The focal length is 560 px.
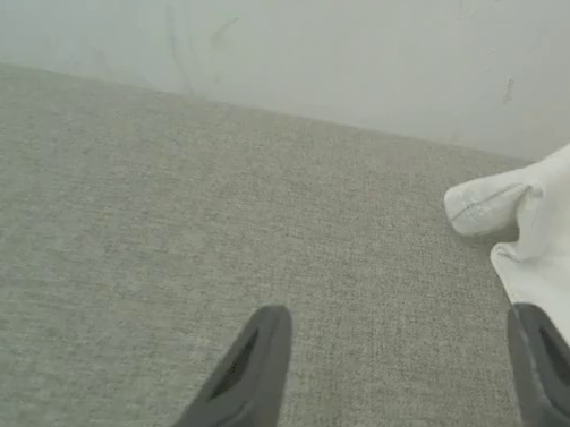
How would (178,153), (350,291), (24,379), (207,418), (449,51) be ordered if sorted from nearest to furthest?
(207,418), (24,379), (350,291), (178,153), (449,51)

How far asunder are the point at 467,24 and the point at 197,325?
0.344m

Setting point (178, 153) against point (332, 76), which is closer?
point (178, 153)

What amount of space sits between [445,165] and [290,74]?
0.234 m

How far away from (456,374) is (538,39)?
0.348 meters

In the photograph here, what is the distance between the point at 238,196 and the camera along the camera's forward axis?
22.5 cm

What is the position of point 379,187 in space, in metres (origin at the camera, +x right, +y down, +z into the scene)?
(0.040, -0.011, 0.235)

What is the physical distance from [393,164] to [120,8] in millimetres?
294

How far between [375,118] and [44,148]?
0.933ft

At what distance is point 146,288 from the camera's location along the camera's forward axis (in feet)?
0.582

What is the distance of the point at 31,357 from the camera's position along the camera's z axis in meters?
0.156

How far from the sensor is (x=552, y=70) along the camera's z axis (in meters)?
0.417

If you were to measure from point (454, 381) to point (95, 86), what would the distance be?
251 mm

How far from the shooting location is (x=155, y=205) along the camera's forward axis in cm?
21.7

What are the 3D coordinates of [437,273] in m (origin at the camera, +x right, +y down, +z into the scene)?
(0.052, 0.021, 0.185)

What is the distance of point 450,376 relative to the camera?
148 mm

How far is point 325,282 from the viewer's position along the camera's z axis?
181mm

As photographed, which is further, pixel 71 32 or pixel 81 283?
pixel 71 32

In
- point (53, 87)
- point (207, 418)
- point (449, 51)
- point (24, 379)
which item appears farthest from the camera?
point (449, 51)

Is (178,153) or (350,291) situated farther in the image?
(178,153)

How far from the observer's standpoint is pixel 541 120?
1.455ft

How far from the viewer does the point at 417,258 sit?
19.2 centimetres

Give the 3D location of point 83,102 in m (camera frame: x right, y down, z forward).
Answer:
(-0.094, -0.053, 0.299)
